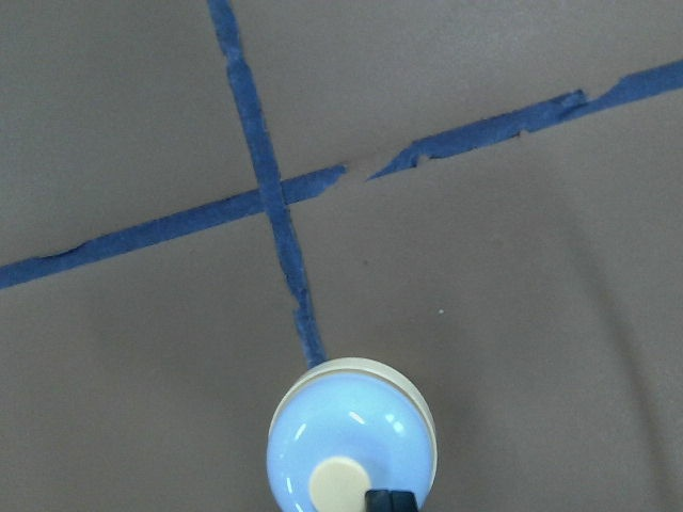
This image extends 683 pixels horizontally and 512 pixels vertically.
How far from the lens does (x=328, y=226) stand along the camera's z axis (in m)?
0.20

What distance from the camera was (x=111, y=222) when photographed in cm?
21.1

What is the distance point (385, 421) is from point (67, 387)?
5.76 inches

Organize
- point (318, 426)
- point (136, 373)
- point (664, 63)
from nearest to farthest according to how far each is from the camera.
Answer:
point (318, 426) < point (664, 63) < point (136, 373)

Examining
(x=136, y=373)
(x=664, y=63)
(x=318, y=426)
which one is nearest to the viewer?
(x=318, y=426)

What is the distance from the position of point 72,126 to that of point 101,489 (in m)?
0.16

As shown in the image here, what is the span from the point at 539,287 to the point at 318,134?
0.10 meters

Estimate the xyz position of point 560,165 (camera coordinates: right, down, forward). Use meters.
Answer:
(0.082, -0.033, 0.186)

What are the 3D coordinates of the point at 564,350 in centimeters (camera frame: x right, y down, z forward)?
(8.3, 3.6, 18.6)

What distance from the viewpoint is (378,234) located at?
196 millimetres

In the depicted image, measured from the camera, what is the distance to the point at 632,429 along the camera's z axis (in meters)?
0.18

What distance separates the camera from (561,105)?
18.5cm

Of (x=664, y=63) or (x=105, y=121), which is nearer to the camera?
(x=664, y=63)

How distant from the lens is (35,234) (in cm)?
21.7

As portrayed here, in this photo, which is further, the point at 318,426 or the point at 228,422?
the point at 228,422

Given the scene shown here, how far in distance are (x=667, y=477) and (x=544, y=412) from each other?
49mm

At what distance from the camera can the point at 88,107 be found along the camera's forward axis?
8.36 inches

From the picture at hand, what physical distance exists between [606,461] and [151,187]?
210 mm

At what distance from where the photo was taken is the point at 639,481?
0.600ft

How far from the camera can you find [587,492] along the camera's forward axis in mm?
185

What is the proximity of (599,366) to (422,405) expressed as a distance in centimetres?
7.0

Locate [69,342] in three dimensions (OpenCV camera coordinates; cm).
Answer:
(-11.9, 3.9, 21.5)
